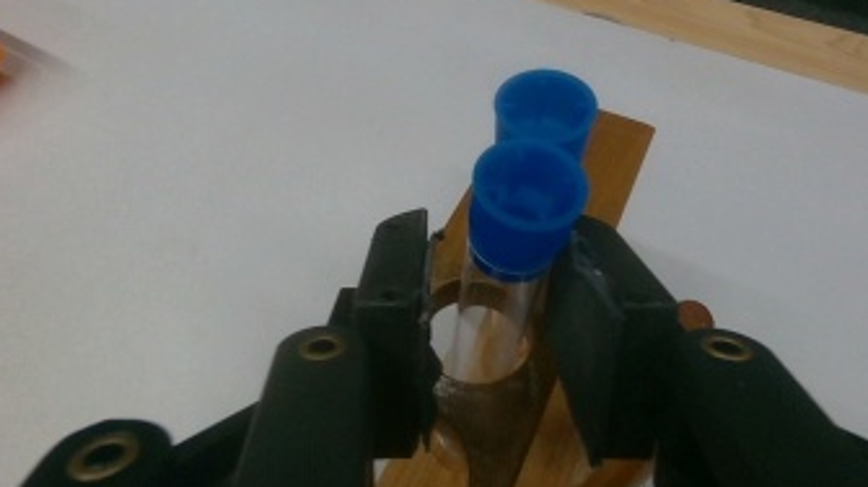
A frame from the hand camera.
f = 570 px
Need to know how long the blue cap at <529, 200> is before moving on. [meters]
0.018 metres
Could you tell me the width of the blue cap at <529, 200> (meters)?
0.012 metres
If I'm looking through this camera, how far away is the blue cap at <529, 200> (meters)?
0.069 metres
